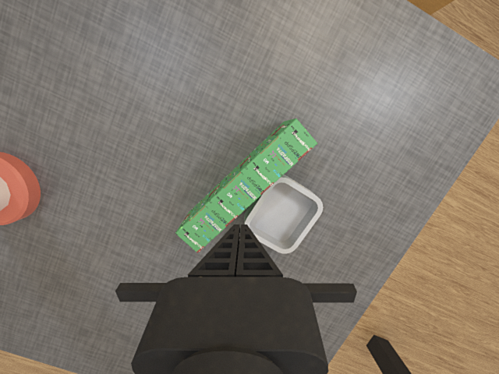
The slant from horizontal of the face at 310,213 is 87°.
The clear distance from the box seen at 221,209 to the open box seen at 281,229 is 0.6 cm.
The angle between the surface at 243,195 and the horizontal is 0°.
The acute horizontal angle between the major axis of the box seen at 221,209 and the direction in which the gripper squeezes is 43°.
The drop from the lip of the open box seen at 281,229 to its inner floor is 2.3 cm.
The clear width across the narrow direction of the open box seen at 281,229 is 6.4 cm.
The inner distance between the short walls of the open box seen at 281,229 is 7.4 cm.
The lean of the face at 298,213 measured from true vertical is 90°.
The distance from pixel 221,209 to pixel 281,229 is 11.0 cm.
